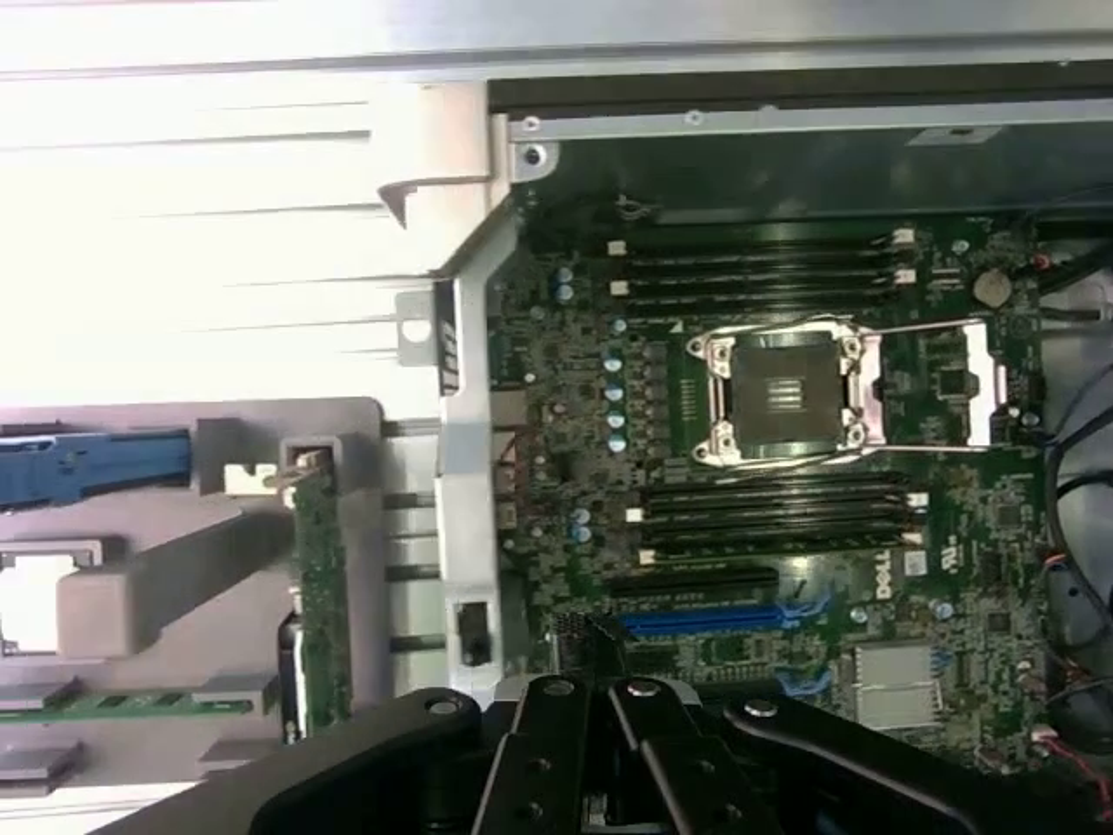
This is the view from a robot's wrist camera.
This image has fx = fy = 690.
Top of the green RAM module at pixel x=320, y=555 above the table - 8 cm
